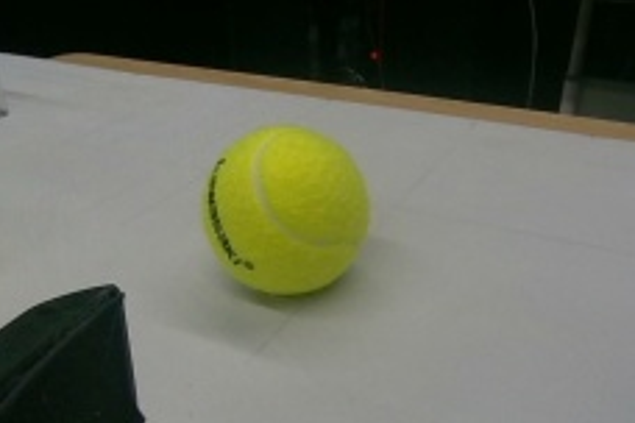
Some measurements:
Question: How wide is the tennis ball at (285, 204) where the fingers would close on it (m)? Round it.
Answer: 0.06 meters

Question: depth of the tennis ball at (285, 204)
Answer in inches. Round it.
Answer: 8 inches

